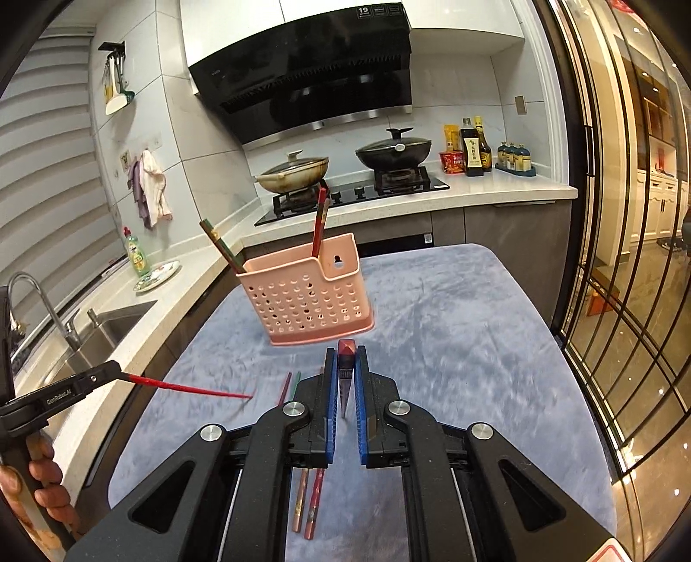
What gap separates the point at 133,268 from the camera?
92.4 cm

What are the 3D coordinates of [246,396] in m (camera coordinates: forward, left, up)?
(0.362, 0.151, -0.159)

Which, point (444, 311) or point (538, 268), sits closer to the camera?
point (444, 311)

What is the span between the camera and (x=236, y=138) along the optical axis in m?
1.168

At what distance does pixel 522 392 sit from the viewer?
25.3cm

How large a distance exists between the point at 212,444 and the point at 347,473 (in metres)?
0.237

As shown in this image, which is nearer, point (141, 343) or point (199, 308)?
point (141, 343)

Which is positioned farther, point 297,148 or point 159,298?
point 297,148

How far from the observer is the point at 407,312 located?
1.450 ft

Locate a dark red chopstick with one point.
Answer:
(344, 381)

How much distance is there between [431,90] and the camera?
3.412 feet

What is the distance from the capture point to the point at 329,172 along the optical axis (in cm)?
131.5

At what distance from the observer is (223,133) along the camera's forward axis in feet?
3.413

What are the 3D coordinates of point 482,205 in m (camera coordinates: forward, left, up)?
(0.801, -0.463, 0.290)

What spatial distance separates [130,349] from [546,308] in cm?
154.1

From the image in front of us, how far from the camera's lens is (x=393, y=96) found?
3.274 feet

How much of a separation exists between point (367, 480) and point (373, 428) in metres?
0.218

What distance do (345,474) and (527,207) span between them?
0.990m
